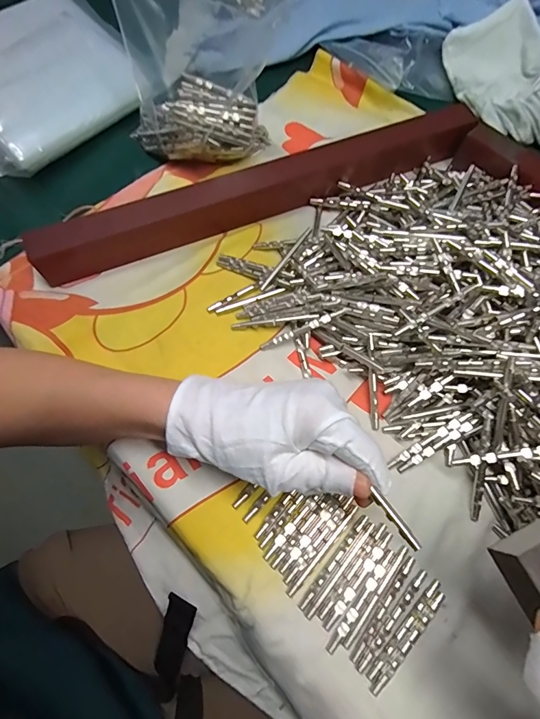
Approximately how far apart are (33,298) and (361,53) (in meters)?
0.403

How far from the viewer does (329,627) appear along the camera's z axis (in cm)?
23.1

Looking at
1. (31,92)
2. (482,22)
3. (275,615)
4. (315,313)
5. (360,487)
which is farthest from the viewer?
(482,22)

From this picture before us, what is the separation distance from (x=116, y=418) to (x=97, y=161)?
0.287 meters

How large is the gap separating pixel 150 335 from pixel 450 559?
26.2 centimetres

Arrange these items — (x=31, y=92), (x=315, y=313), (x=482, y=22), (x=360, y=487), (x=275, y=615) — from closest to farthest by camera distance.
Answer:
(x=360, y=487)
(x=275, y=615)
(x=315, y=313)
(x=31, y=92)
(x=482, y=22)

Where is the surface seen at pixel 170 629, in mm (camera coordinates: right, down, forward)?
(-79, 215, 305)

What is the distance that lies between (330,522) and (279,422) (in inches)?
3.76

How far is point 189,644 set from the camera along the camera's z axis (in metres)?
0.304

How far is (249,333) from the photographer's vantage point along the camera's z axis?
305 millimetres

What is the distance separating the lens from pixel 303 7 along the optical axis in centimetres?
45.3

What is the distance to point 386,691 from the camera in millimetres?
220

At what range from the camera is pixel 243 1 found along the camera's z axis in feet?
1.457

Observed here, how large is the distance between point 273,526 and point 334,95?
419mm

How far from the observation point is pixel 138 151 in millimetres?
396

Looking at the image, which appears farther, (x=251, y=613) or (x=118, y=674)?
(x=118, y=674)

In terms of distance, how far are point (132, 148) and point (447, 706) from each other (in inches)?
20.11

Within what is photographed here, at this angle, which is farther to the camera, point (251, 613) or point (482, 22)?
point (482, 22)

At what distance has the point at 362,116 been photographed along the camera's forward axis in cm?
40.2

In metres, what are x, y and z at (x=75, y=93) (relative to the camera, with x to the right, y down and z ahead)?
(-0.177, -0.243, 0.350)

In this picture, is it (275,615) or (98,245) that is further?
(98,245)

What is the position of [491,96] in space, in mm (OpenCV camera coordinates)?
(225, -266, 389)

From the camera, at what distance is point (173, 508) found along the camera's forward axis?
256mm
